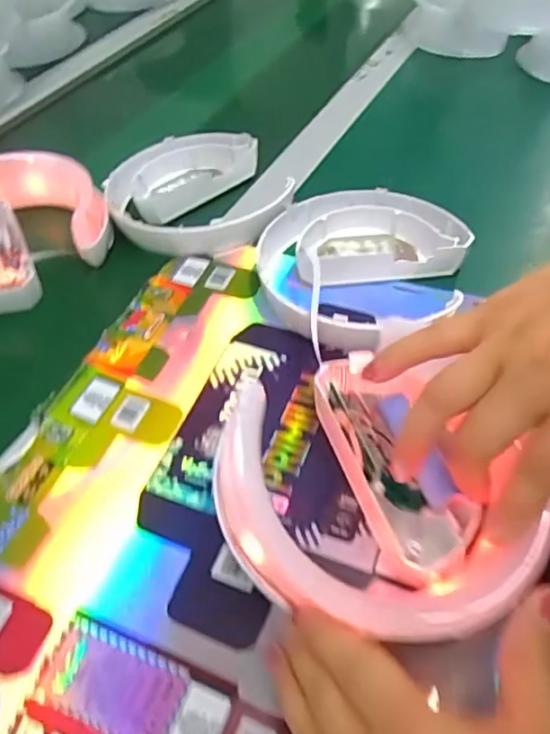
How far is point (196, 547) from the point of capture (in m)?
0.324

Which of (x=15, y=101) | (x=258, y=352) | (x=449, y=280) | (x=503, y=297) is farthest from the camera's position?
(x=15, y=101)

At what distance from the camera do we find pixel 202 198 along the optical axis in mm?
526

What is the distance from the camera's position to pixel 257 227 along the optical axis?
47.8 centimetres

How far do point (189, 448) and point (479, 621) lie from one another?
186 millimetres

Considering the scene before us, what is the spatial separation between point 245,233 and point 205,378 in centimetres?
14.2

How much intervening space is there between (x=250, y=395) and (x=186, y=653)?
0.416 feet

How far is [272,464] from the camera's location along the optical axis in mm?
355

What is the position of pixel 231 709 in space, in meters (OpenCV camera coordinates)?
(-0.020, 0.153, 0.275)

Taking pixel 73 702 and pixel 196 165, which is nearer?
pixel 73 702

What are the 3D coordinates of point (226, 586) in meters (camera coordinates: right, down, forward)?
(-0.025, 0.112, 0.312)

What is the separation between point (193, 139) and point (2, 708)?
47.0 centimetres

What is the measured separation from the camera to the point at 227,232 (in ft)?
1.536

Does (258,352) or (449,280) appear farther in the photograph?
(449,280)

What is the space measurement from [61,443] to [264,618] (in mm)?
161

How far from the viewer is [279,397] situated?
0.385 metres

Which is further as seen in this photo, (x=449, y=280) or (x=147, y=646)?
(x=449, y=280)

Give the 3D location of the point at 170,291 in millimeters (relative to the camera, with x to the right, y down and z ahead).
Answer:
(-81, -58, 449)

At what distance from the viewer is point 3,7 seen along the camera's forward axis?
0.677 m

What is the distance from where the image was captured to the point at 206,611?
303mm

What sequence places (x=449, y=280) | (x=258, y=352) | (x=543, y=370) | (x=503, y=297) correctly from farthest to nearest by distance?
(x=449, y=280), (x=258, y=352), (x=503, y=297), (x=543, y=370)

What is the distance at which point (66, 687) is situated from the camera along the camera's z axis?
0.279 meters

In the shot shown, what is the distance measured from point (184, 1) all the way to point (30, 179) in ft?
1.841
